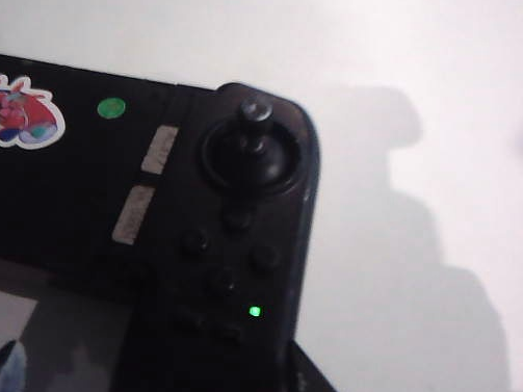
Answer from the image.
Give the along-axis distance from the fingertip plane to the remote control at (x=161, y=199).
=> The remote control at (x=161, y=199) is 4.9cm ahead.
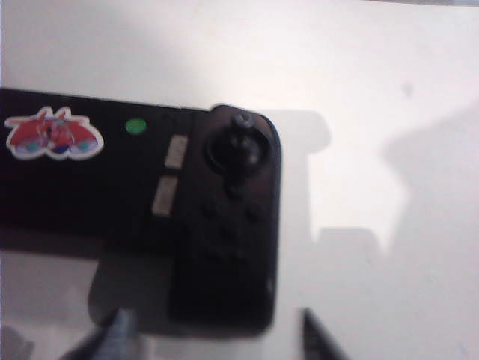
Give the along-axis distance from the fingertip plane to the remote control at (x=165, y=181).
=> The remote control at (x=165, y=181) is 7.1cm ahead.
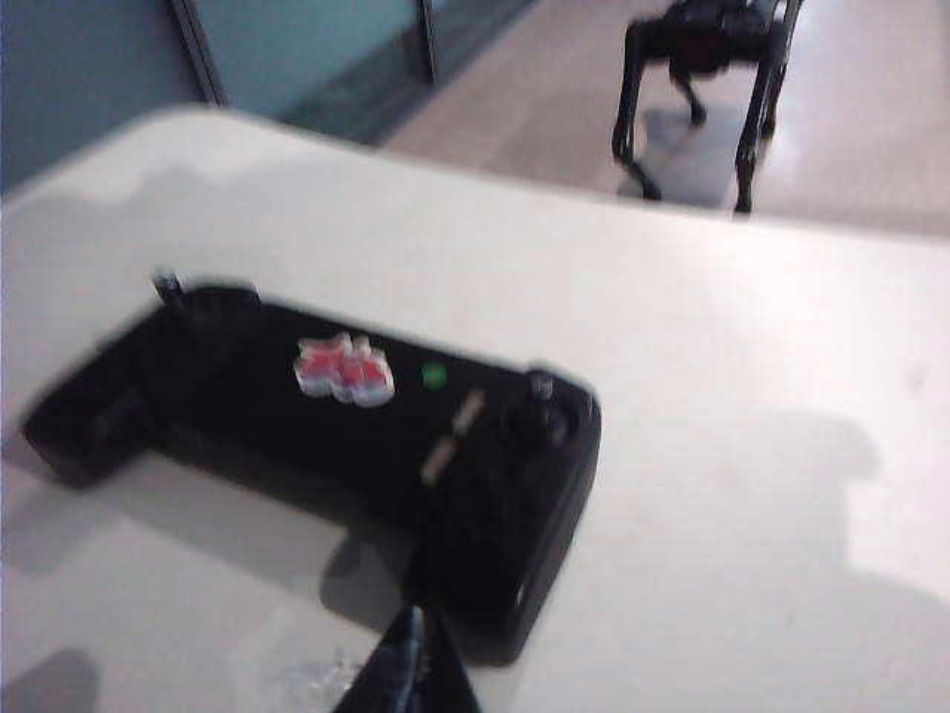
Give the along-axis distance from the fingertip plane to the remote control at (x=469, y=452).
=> The remote control at (x=469, y=452) is 13.3cm ahead.
